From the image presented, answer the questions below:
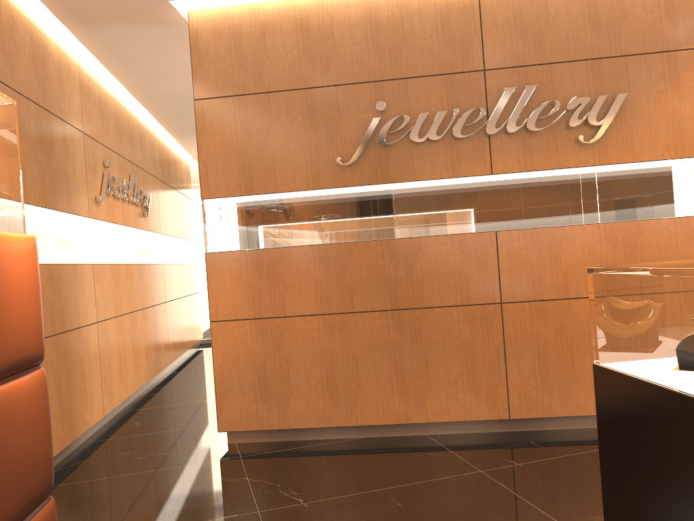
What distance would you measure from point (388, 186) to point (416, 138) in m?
0.39

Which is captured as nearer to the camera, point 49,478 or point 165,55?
point 49,478

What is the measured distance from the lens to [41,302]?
7.33 feet

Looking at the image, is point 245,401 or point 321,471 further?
point 245,401

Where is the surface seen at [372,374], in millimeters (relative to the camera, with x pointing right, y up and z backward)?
(185, -828, -4384)

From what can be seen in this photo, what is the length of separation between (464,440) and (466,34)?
2.87m

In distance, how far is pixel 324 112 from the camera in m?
4.41

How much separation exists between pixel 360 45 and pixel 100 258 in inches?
119

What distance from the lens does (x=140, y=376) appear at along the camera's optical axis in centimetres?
653

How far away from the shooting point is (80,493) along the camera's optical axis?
3.72 metres

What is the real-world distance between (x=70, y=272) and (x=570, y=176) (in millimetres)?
3840

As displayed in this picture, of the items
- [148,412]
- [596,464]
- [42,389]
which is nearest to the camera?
[42,389]

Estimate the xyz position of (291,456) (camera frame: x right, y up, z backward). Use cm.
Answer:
(-38, -135, -413)

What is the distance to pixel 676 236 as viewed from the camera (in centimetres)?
416

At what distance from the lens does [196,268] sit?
1074cm

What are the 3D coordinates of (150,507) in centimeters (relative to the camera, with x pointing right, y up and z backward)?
(-111, -140, -341)

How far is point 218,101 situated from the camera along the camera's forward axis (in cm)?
448

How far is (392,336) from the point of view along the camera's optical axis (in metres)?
4.37

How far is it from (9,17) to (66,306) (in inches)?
80.8

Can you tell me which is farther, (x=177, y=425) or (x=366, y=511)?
(x=177, y=425)

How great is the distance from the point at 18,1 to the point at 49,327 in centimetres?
227

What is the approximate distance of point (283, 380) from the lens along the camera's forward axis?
4.45 meters

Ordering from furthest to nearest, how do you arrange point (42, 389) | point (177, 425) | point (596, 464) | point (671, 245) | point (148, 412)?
point (148, 412), point (177, 425), point (671, 245), point (596, 464), point (42, 389)
